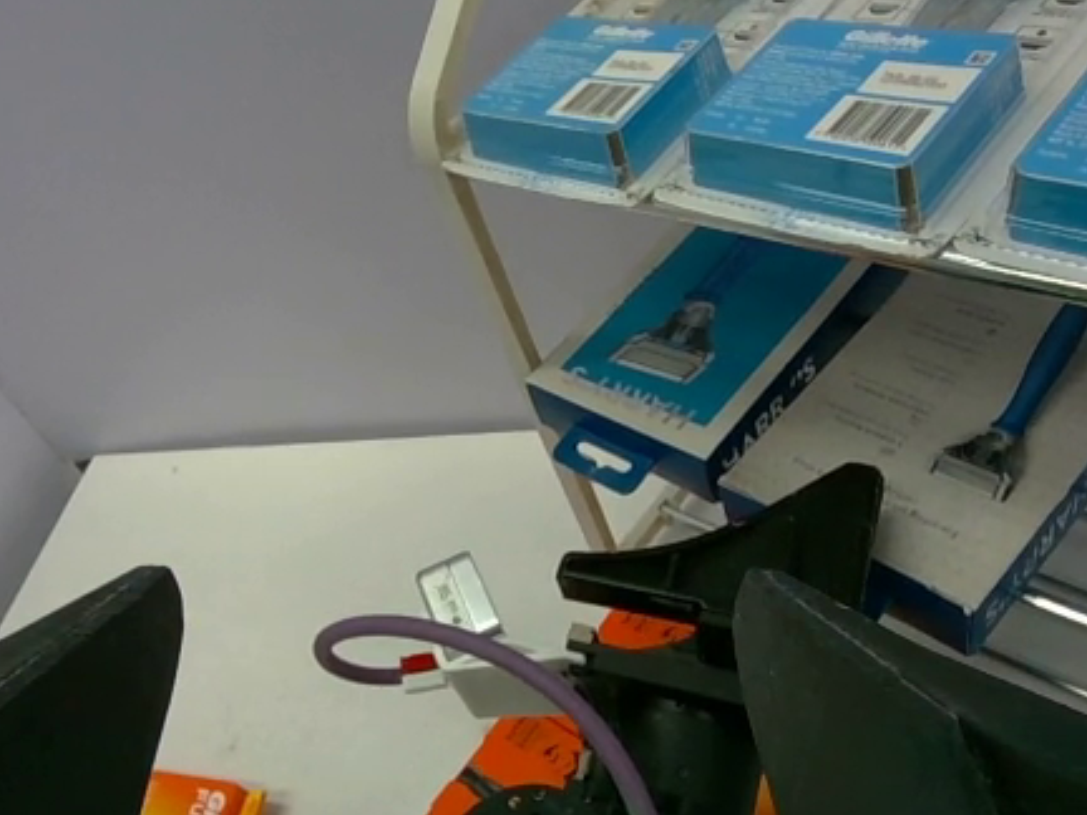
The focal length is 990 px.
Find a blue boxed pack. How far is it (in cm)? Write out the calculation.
Location: (856, 124)
Endpoints: (702, 113), (991, 135)
Span in pixels = sqrt((991 - 702)^2 + (135 - 113)^2) = 290 px
Real span: about 8.9 cm
Depth = focal length * real span / span in pixels = 990 * 8.9 / 290 = 30.4 cm
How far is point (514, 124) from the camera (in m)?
0.38
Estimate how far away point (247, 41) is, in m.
0.58
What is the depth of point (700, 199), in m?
0.34
